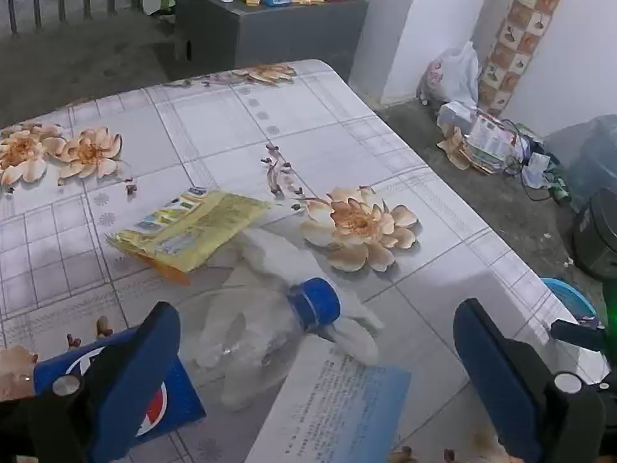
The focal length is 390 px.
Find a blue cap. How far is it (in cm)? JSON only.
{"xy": [314, 299], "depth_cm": 22.3}
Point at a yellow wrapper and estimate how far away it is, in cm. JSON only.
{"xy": [181, 234], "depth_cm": 25.1}
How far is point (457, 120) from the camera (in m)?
1.403
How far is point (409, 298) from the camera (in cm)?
29.9
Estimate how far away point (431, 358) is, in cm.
26.3
